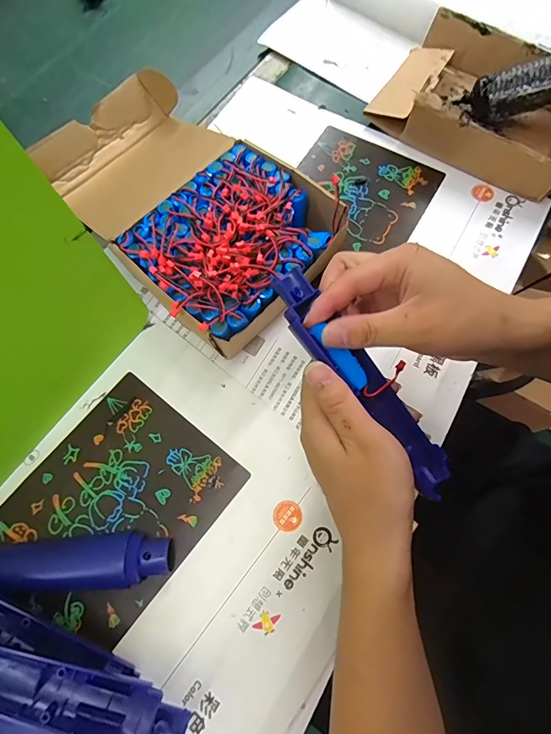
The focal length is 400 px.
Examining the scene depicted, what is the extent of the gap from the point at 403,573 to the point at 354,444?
7.6 cm

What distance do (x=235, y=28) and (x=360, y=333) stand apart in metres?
0.506

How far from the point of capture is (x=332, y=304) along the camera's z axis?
251 mm

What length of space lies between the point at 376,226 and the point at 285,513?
294 mm

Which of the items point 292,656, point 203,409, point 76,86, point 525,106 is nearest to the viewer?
point 292,656

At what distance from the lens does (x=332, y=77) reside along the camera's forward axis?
0.477 meters

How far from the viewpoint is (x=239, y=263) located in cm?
31.6

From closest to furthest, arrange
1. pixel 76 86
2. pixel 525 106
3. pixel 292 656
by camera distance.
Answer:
1. pixel 292 656
2. pixel 525 106
3. pixel 76 86

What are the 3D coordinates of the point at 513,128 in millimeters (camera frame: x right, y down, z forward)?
(264, -265, 441)

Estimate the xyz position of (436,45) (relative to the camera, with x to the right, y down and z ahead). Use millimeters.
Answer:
(186, -371, 459)

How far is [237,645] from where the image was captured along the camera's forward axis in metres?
0.288

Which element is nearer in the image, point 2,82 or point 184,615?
point 184,615

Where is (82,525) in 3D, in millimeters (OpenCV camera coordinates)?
(-155, 127, 319)

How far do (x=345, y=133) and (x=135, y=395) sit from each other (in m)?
0.368

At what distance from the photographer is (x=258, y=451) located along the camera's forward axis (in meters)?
0.336

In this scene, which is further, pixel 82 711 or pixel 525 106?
pixel 525 106

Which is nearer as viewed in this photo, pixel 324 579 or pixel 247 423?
pixel 324 579

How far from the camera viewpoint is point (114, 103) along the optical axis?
42.5cm

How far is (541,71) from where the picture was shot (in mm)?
397

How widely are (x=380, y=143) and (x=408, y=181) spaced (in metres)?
0.060

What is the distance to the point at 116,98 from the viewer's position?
424mm

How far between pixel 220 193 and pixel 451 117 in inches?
9.31

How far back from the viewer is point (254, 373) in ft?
1.186
